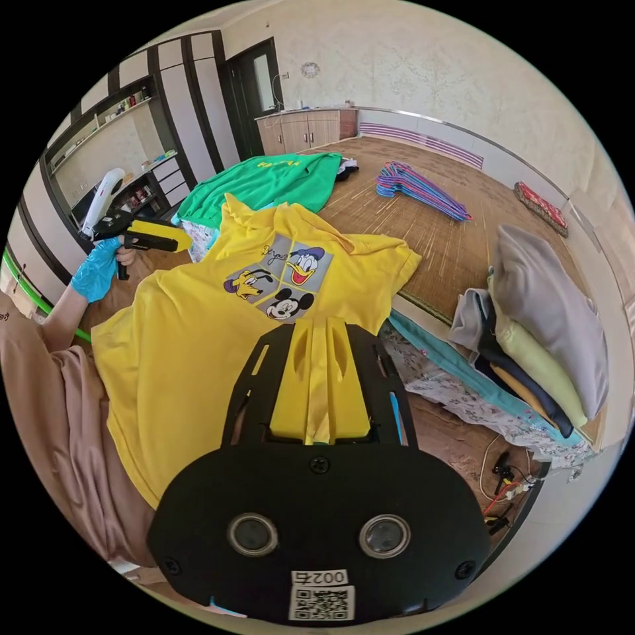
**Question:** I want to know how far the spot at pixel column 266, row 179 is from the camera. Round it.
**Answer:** 75 cm

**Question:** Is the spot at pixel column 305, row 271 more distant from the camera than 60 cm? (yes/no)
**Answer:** no

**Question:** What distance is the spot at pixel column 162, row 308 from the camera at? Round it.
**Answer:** 33 cm

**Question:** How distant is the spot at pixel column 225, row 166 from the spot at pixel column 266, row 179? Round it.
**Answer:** 370 cm

